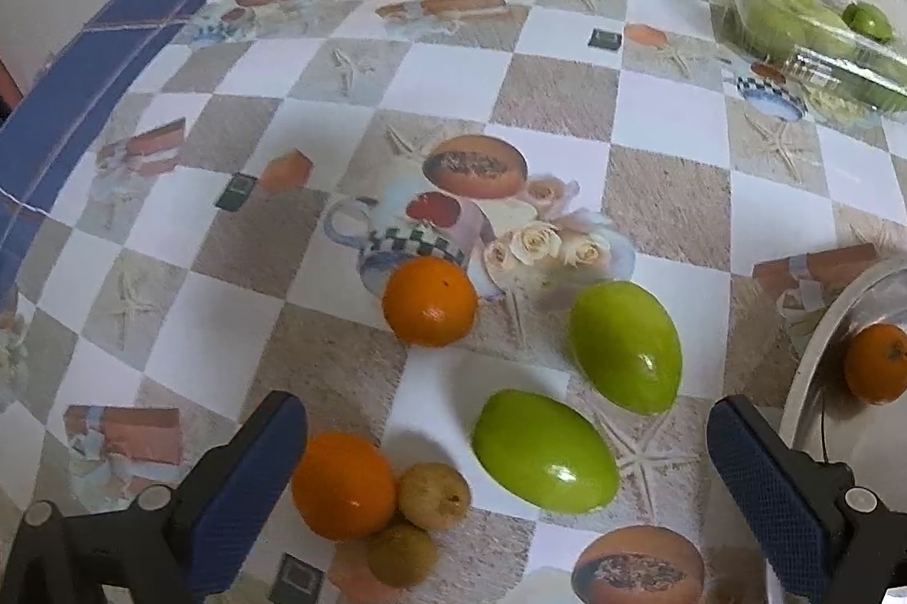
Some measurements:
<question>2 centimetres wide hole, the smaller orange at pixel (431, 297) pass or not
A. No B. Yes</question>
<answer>A</answer>
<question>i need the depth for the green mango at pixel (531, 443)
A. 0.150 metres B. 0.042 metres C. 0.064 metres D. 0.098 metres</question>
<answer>A</answer>
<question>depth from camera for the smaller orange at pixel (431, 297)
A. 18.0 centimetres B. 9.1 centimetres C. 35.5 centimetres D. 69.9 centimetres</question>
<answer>A</answer>
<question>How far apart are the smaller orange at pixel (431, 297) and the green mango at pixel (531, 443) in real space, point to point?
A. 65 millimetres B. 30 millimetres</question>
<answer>A</answer>
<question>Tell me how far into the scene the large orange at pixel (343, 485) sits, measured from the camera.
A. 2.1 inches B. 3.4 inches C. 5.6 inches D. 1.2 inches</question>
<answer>C</answer>
